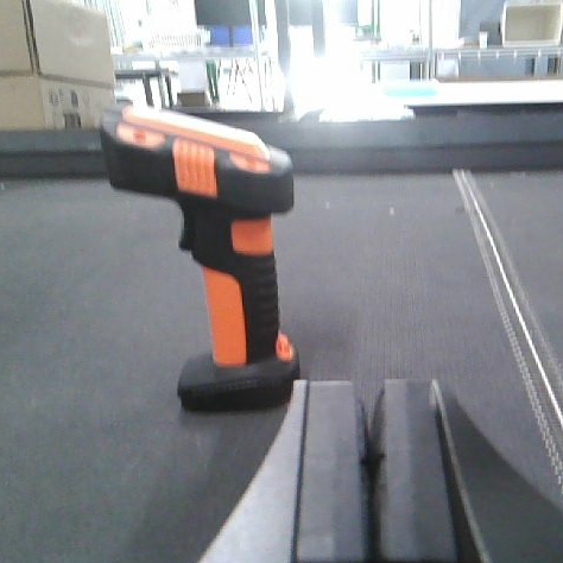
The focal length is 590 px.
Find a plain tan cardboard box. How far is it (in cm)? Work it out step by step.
Pixel: (24, 103)
Opposite edges: (51, 80), (51, 128)
Apparent size = 128 - 80 = 48 px
Actual size ≈ 8.0 cm
Distance = focal length × actual size / apparent size = 590 × 8.0 / 48 = 98.3 cm
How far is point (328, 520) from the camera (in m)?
0.079
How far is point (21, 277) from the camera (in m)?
0.590
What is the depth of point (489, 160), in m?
0.935
